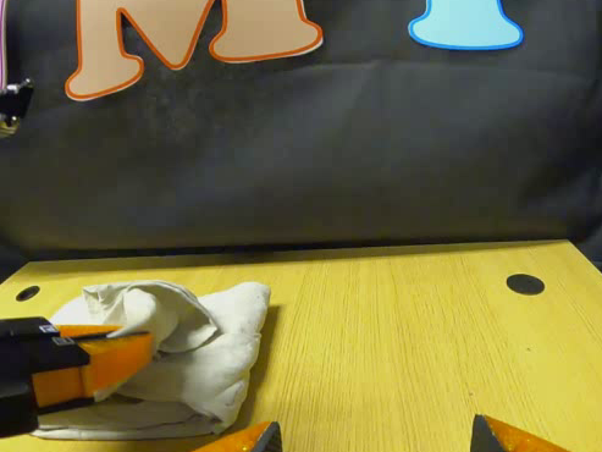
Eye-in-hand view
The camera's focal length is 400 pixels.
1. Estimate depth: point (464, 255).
Depth: 56.9 centimetres.
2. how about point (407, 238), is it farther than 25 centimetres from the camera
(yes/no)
Yes.
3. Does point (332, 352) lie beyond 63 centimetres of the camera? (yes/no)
No.
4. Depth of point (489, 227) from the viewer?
The camera is 56.9 centimetres from point (489, 227).
